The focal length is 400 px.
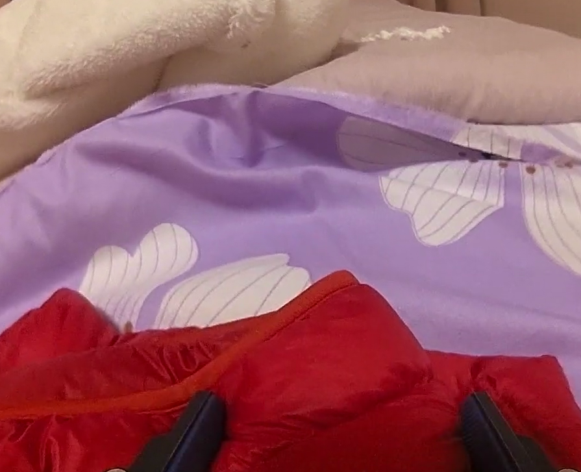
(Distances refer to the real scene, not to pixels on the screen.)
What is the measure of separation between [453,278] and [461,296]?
0.012 metres

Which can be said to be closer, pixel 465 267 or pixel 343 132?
pixel 465 267

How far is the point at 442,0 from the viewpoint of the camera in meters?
0.990

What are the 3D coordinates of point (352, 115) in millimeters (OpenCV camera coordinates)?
(33, -69, 219)

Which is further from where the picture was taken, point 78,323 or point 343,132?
point 343,132

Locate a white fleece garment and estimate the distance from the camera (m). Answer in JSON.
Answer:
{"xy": [121, 26], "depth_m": 0.241}

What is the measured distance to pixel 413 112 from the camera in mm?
218

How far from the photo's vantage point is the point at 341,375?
108 mm

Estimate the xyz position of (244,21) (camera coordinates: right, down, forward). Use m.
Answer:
(-0.036, -0.152, 0.253)

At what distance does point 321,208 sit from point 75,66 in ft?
0.686

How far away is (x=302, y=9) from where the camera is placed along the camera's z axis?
0.287m

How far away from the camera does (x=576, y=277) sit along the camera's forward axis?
145 mm

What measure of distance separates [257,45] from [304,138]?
0.331ft

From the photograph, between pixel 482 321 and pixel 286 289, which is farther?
pixel 286 289

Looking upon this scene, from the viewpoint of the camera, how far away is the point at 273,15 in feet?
0.861

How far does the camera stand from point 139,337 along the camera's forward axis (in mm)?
143

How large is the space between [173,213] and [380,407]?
18.1 centimetres

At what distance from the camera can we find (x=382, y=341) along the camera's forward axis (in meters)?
0.118
